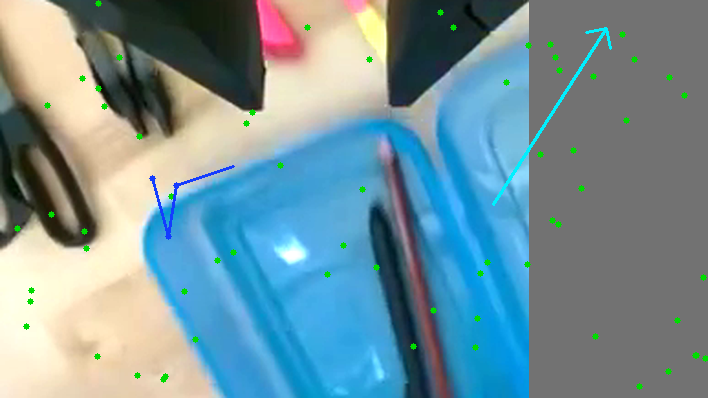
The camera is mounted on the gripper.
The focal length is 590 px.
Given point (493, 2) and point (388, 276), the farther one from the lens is point (388, 276).
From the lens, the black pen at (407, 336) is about 261 millimetres away.
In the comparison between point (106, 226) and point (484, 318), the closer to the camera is point (484, 318).
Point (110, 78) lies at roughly 282 millimetres from the camera.
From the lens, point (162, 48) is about 84 millimetres away.
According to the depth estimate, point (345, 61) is 246 millimetres from the camera.
